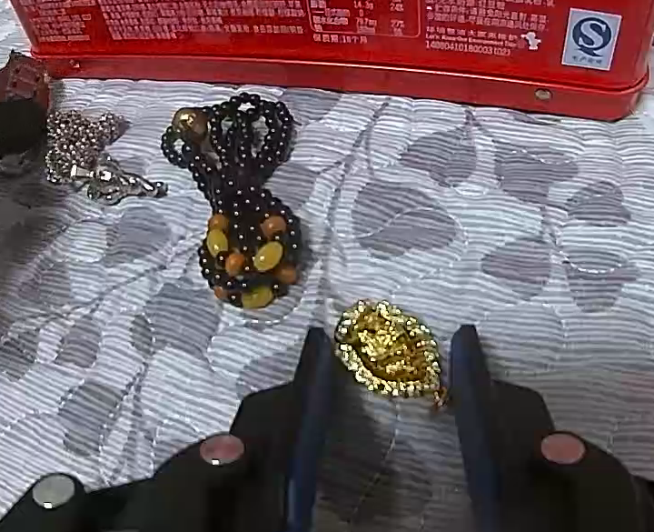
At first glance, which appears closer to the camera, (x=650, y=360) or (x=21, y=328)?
(x=650, y=360)

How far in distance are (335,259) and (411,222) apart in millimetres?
23

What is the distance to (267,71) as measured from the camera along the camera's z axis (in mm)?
180

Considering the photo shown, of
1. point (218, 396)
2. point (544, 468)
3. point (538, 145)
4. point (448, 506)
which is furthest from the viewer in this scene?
point (538, 145)

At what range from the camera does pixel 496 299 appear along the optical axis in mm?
131

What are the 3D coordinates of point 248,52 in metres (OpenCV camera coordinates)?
(-0.027, -0.070, 0.175)

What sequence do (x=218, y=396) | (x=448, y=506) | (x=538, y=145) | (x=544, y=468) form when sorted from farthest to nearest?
(x=538, y=145), (x=218, y=396), (x=448, y=506), (x=544, y=468)

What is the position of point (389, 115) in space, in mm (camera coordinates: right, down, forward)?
(19, -47, 171)

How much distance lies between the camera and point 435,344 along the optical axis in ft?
0.412

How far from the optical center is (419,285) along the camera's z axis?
137 millimetres

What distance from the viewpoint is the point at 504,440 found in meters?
0.078

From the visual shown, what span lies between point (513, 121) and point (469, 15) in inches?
1.49

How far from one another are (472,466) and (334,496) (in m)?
0.039

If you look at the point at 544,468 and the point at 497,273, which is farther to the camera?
the point at 497,273

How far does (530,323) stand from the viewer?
12.6 centimetres

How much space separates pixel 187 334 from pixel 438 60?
0.106 meters

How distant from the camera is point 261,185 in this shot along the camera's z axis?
0.151 metres

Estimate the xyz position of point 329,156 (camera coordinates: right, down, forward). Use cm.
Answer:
(0.0, -3.2, 16.5)

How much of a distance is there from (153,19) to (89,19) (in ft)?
0.099

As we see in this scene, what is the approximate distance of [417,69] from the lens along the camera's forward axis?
0.527ft

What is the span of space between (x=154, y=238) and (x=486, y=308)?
0.311ft

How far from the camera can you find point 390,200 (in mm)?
153

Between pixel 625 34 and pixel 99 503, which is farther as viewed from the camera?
pixel 625 34
